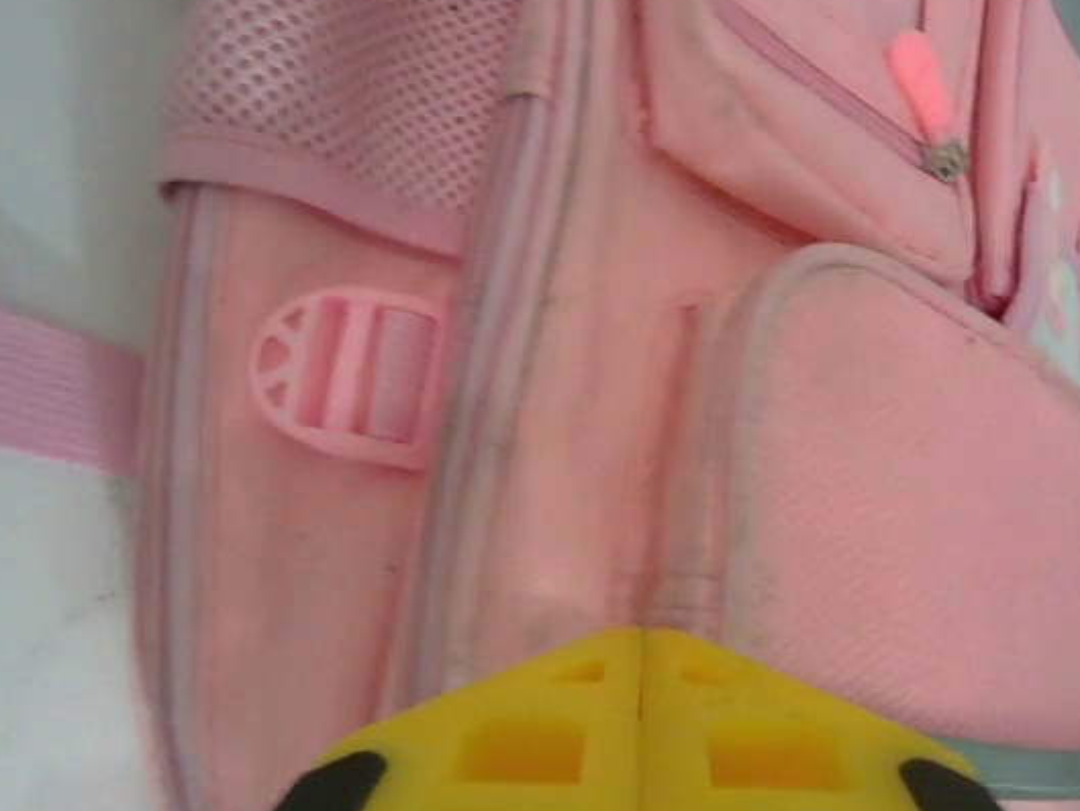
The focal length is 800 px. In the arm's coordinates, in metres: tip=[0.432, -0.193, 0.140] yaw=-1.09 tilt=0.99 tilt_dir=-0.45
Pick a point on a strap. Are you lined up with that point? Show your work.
Strap: at (45, 374)
Spot straight below the gripper: (498, 634)
Gap right in the picture ≈ -0.030 m
Gap up in the picture ≈ 0.039 m
Picture right, in the arm's axes = (cos(yaw), sin(yaw)) = (cos(-1.09), sin(-1.09)) = (0.462, -0.887)
Picture up, in the arm's axes = (-sin(yaw), cos(yaw)) = (0.887, 0.462)
Move = gap right × picture right + gap up × picture up = -0.030 × (0.462, -0.887) + 0.039 × (0.887, 0.462) = (0.021, 0.045) m
New position = tip + move = (0.432, -0.193) + (0.021, 0.045) = (0.453, -0.148) m
Length of the move = √(0.021² + 0.045²) = 0.050 m
Lined up (within 0.02 m)? 0.050 ≥ 0.02, so no
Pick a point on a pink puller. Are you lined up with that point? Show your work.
Pink puller: at (915, 84)
Spot straight below the gripper: (498, 634)
Gap right in the picture ≈ 0.121 m
Gap up in the picture ≈ 0.115 m
Picture right, in the arm's axes = (cos(yaw), sin(yaw)) = (cos(-1.09), sin(-1.09)) = (0.462, -0.887)
Picture up, in the arm's axes = (-sin(yaw), cos(yaw)) = (0.887, 0.462)
Move = gap right × picture right + gap up × picture up = 0.121 × (0.462, -0.887) + 0.115 × (0.887, 0.462) = (0.158, -0.054) m
New position = tip + move = (0.432, -0.193) + (0.158, -0.054) = (0.590, -0.247) m
Length of the move = √(0.158² + (-0.054)²) = 0.167 m
Lined up (within 0.02 m)? 0.167 ≥ 0.02, so no
